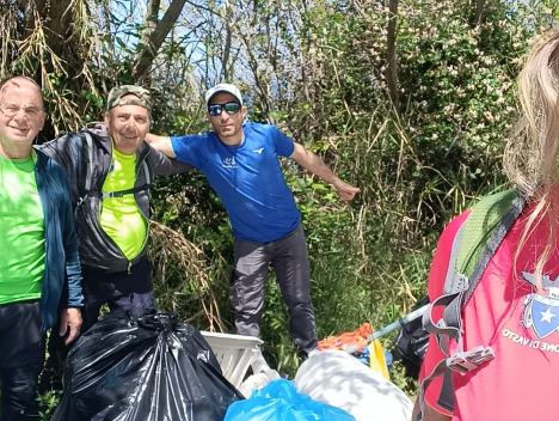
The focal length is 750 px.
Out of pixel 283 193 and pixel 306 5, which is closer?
pixel 283 193

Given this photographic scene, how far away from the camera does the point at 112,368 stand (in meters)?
3.10

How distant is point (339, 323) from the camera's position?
5.26 m

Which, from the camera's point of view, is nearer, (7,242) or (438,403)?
(438,403)

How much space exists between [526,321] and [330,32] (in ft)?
17.2

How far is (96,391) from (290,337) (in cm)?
206

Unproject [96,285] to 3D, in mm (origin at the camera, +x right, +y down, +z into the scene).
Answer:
(-975, 399, 3978)

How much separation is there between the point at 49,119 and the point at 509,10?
3936 mm

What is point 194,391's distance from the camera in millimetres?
3034

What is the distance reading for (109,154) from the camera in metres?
3.97

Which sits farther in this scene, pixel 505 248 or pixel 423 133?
pixel 423 133

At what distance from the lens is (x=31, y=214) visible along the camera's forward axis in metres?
3.39

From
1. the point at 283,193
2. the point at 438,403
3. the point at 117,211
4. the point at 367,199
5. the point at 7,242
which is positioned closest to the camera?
the point at 438,403

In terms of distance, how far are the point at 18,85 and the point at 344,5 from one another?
3.45 meters

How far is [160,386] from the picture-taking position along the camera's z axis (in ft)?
9.92

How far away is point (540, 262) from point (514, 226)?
4.1 inches

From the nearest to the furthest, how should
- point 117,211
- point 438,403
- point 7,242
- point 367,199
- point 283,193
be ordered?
point 438,403
point 7,242
point 117,211
point 283,193
point 367,199

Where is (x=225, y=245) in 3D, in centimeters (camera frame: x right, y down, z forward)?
(-37, 24, 507)

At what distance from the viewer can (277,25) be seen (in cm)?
594

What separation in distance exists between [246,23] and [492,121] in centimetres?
208

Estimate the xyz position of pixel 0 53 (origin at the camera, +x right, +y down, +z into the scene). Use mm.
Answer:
(-1649, -926, 4500)

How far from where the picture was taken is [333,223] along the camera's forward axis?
5.48m

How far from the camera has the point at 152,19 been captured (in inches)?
207
